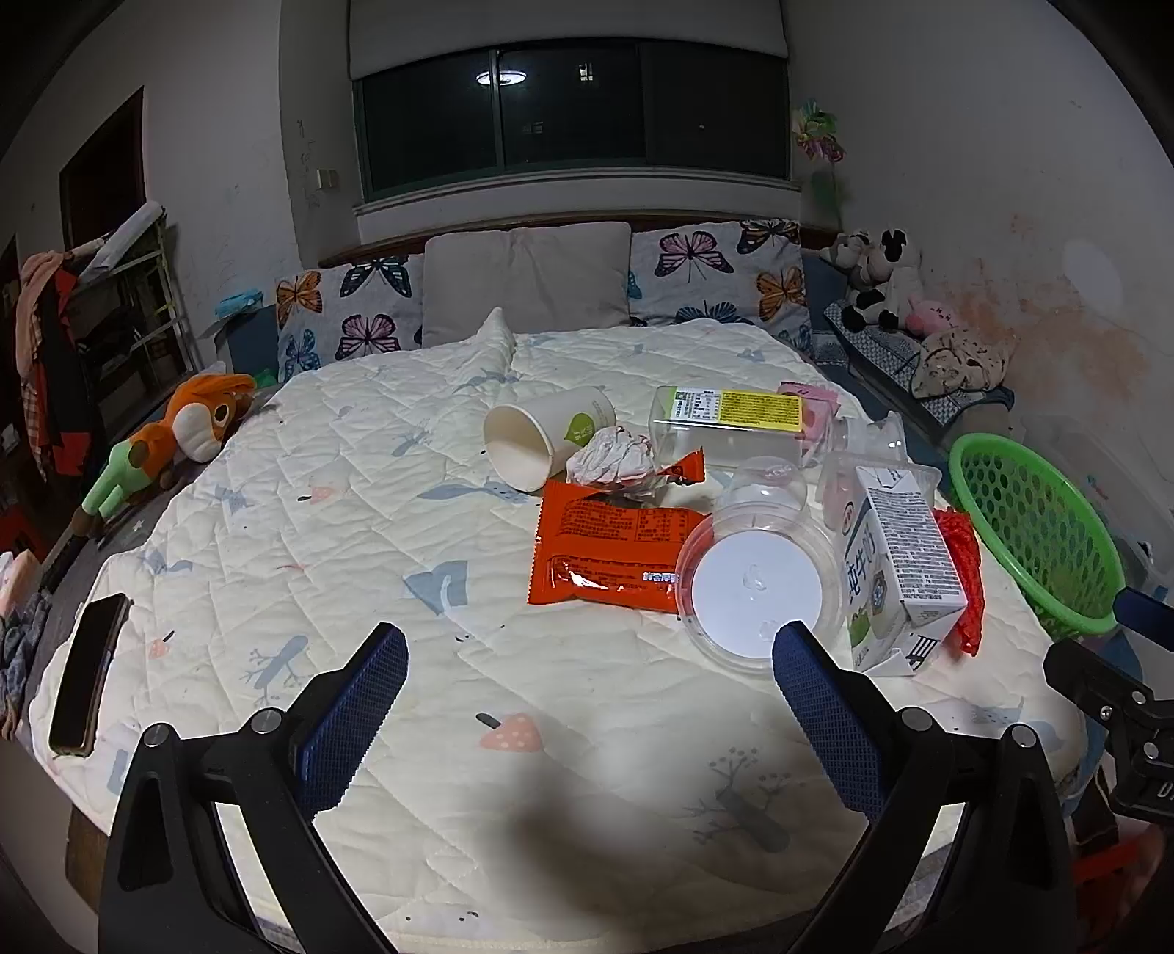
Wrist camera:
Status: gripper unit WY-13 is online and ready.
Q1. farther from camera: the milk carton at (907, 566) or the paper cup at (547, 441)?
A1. That's the paper cup.

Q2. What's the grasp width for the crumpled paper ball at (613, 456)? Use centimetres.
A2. 5.4cm

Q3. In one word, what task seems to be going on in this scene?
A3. Tidying

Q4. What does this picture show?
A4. A gripper's jaws are held over a bed with a patterned quilted cover, where empty packaging, a cup and a carton are gathered near a green basket.

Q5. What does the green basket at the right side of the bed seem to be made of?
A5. Green plastic

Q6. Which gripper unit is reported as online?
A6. The gripper unit reported as online is WY-13.

